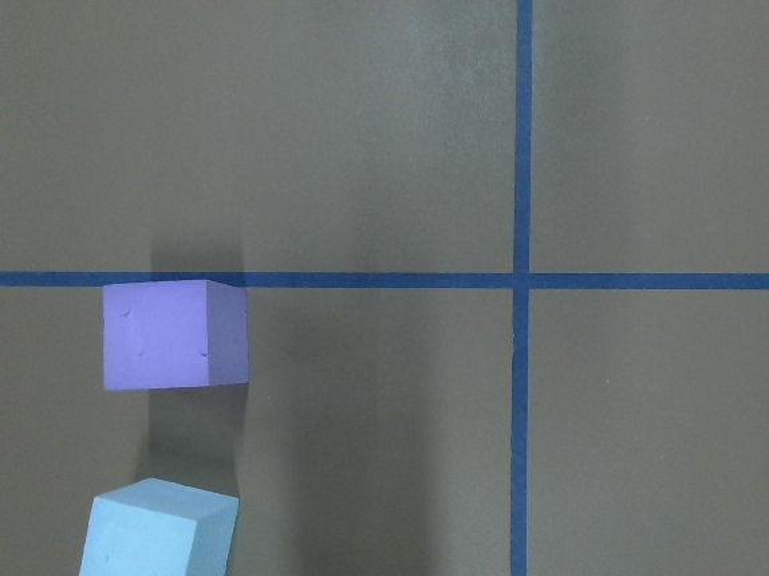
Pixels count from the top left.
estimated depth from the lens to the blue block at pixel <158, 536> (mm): 338
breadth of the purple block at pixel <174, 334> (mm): 81
